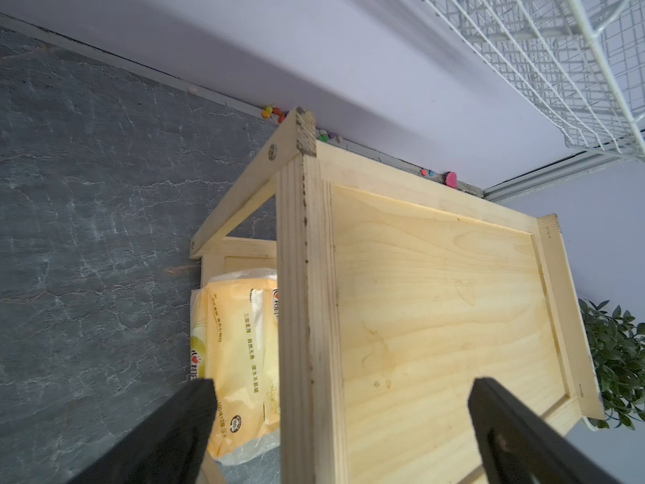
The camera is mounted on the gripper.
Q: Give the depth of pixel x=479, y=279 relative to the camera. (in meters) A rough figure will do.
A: 0.19 meters
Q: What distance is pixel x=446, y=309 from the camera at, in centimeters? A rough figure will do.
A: 16 centimeters
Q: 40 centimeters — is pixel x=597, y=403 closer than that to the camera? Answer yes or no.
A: yes
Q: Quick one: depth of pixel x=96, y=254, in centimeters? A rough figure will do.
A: 25 centimeters
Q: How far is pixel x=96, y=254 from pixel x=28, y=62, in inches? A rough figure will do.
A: 7 inches
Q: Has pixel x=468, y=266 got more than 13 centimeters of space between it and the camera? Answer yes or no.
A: yes
